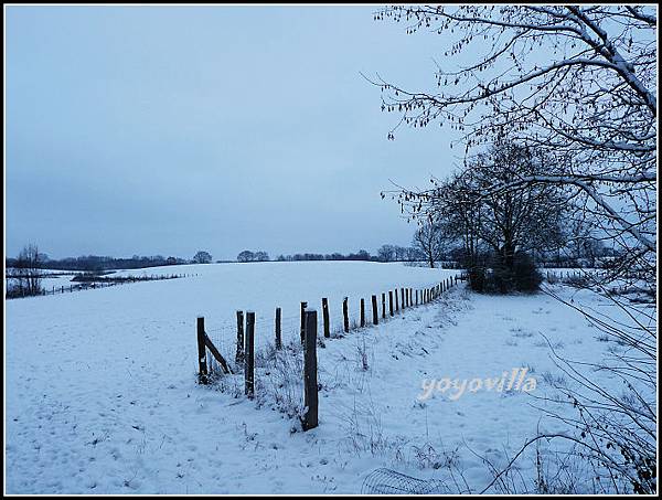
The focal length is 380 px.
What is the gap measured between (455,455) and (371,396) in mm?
2302

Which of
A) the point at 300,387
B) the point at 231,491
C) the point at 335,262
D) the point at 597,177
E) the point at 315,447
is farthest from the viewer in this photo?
the point at 335,262

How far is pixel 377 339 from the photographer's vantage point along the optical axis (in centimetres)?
1098

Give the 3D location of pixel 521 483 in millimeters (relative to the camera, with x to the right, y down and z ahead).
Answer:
(2052, 2522, 4098)

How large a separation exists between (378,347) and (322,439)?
5.08 m

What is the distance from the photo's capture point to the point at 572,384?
7461 millimetres

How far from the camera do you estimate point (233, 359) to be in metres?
9.41

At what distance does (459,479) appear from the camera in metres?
4.20

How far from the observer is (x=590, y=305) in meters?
24.5

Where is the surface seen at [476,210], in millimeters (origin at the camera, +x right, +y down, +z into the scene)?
(1517, -415, 3973)

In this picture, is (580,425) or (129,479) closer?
(129,479)

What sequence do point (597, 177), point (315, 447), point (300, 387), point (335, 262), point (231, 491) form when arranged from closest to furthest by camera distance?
point (597, 177) → point (231, 491) → point (315, 447) → point (300, 387) → point (335, 262)

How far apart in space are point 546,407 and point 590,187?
4638 millimetres

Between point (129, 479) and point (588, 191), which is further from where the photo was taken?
point (129, 479)

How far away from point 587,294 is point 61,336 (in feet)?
108

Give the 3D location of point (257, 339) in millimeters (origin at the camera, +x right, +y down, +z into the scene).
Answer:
(-2495, 3039, 12922)

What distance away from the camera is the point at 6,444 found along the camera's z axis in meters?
5.41

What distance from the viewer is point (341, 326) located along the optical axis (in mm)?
13961

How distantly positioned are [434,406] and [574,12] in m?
5.75

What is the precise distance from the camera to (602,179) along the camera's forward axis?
3.04m

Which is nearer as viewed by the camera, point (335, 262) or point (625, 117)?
point (625, 117)

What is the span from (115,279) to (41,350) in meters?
55.9

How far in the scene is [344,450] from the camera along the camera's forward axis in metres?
4.89
